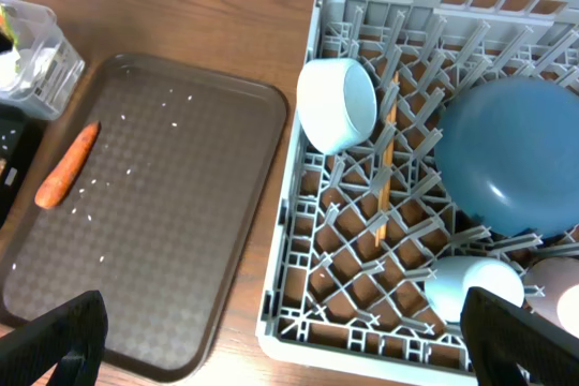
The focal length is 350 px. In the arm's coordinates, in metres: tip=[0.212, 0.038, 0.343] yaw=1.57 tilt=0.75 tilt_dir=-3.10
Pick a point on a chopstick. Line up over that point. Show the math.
Chopstick: at (387, 157)
Where the gripper would land: (296, 308)
Gap right in the picture: about 0.119 m
Gap up in the picture: about 0.189 m
Picture right, in the arm's axes = (cos(yaw), sin(yaw)) = (cos(1.57), sin(1.57)) = (0.001, 1.000)
Picture up, in the arm's axes = (-sin(yaw), cos(yaw)) = (-1.000, 0.001)
Move = gap right * picture right + gap up * picture up = 0.119 * (0.001, 1.000) + 0.189 * (-1.000, 0.001) = (-0.189, 0.119) m
New position = tip + move = (0.212, 0.038) + (-0.189, 0.119) = (0.023, 0.157) m
Length of the move = sqrt((-0.189)^2 + 0.119^2) = 0.223 m
Already lined up (within 0.02 m)? 0.223 >= 0.02, so no
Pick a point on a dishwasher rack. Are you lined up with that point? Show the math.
Dishwasher rack: at (349, 321)
Where the gripper would land: (296, 308)
Gap right in the picture: about 0.063 m
Gap up in the picture: about -0.013 m
Picture right, in the arm's axes = (cos(yaw), sin(yaw)) = (cos(1.57), sin(1.57)) = (0.001, 1.000)
Picture up, in the arm's axes = (-sin(yaw), cos(yaw)) = (-1.000, 0.001)
Move = gap right * picture right + gap up * picture up = 0.063 * (0.001, 1.000) + (-0.013) * (-1.000, 0.001) = (0.013, 0.063) m
New position = tip + move = (0.212, 0.038) + (0.013, 0.063) = (0.225, 0.101) m
Length of the move = sqrt(0.013^2 + 0.063^2) = 0.064 m
Lined up (within 0.02 m)? 0.064 >= 0.02, so no
